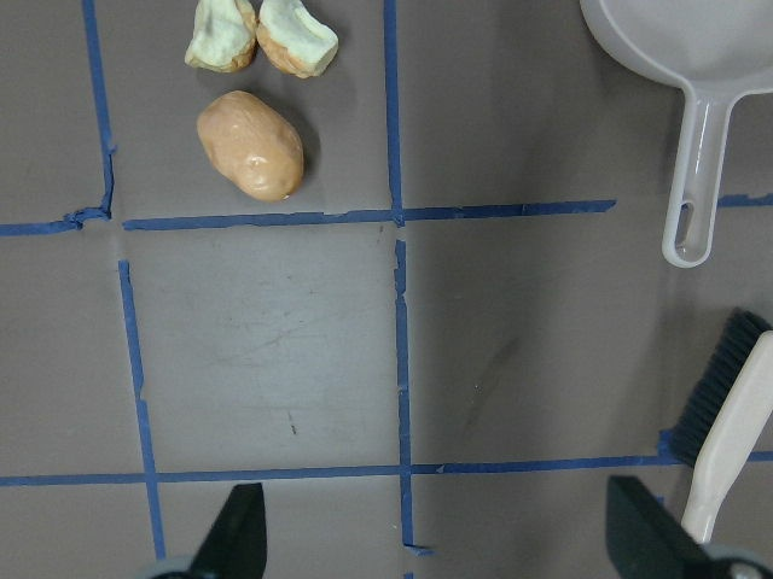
Input: Ignore everything else; how wide is the dustpan handle near (x=707, y=111) (centimetres)? Answer in JSON.
Output: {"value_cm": 3.2}
Input: Along its longest axis, how long is the dustpan handle near (x=707, y=111) (centimetres)? Answer in JSON.
Output: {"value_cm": 12.7}
